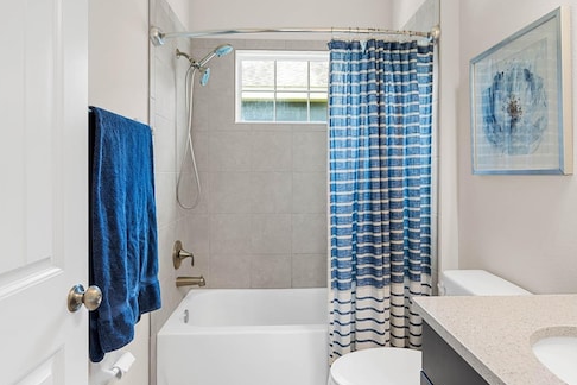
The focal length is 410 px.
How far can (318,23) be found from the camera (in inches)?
112

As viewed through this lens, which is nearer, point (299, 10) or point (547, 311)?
point (547, 311)

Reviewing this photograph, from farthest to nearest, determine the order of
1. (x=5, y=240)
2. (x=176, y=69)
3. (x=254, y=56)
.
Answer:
(x=254, y=56) > (x=176, y=69) > (x=5, y=240)

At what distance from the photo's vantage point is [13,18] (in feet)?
2.36

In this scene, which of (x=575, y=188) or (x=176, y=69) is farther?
(x=176, y=69)

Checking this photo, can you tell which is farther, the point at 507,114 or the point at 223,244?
the point at 223,244

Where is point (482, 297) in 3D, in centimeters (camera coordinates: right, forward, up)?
(53, 111, -28)

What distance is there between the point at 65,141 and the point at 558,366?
1148mm

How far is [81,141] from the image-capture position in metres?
0.97

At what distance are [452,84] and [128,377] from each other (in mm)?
2010

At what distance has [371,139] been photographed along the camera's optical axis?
208 centimetres

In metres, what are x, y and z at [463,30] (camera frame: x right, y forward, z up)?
(0.83, 1.93, 0.76)

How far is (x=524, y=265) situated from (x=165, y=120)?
6.06ft

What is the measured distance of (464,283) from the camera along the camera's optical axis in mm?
1580

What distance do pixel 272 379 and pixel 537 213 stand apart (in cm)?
148

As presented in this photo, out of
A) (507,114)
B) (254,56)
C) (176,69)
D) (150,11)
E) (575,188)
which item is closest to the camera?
(575,188)

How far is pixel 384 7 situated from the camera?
2887mm

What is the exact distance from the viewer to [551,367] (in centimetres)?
86

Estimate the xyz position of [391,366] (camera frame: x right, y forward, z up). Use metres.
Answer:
(0.42, 1.68, -0.71)

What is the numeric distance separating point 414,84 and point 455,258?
0.89 m

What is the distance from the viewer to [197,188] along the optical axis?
9.21 ft

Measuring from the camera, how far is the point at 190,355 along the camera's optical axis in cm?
212

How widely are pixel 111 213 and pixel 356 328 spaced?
1.37 m
